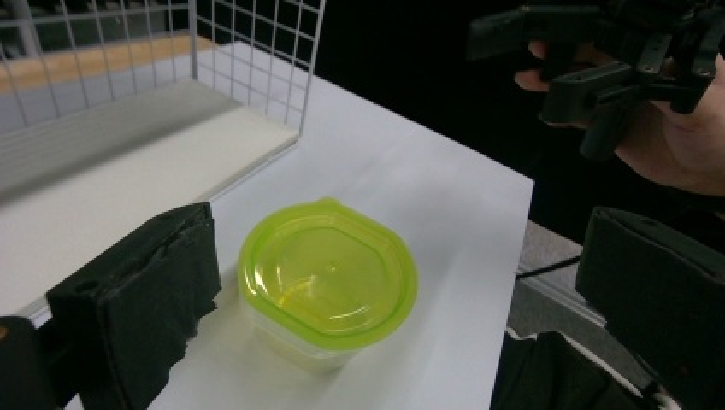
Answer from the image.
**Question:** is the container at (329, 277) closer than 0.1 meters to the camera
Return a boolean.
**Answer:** false

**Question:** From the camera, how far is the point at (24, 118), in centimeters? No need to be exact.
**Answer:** around 31 centimeters

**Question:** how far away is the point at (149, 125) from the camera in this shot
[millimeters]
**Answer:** around 349 millimeters

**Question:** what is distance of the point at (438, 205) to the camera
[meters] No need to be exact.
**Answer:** around 0.40 meters

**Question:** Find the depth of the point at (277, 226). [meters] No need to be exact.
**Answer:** around 0.23 meters

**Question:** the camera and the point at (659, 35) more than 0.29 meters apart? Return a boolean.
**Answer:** false

